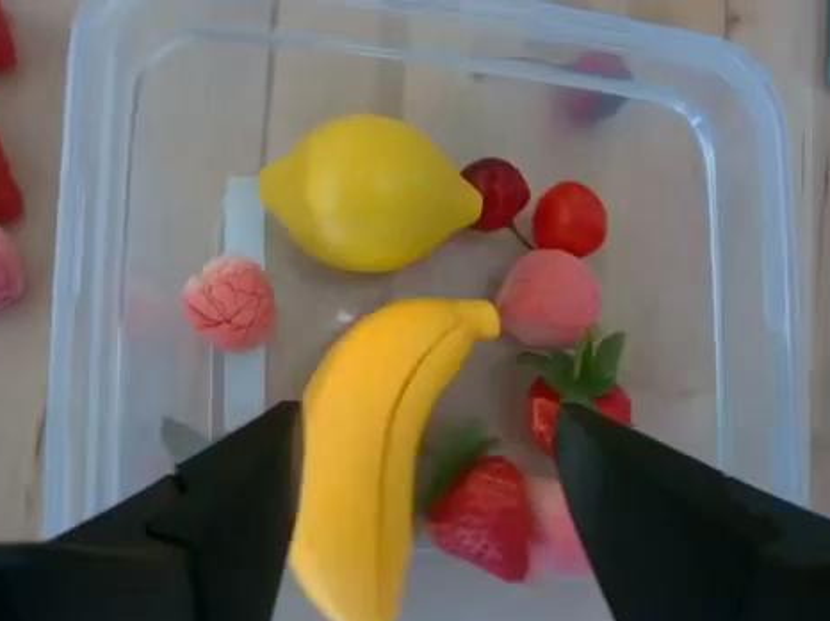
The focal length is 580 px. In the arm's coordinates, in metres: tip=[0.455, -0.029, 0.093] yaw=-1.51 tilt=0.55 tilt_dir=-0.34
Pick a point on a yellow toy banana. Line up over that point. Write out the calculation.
Yellow toy banana: at (364, 452)
Where the gripper would land: (381, 423)
Error right in the picture ≈ -0.004 m
Error up in the picture ≈ -0.008 m
Picture right, in the arm's axes = (cos(yaw), sin(yaw)) = (cos(-1.51), sin(-1.51)) = (0.061, -0.998)
Picture up, in the arm's axes = (-sin(yaw), cos(yaw)) = (0.998, 0.061)
Move = error right · picture right + error up · picture up = -0.004 · (0.061, -0.998) + (-0.008) · (0.998, 0.061) = (-0.008, 0.004) m
New position = tip + move = (0.455, -0.029) + (-0.008, 0.004) = (0.447, -0.025) m
Distance to move = √((-0.008)² + 0.004²) = 0.009 m
Lined up before the move (within 0.02 m)? 0.009 < 0.02, so yes
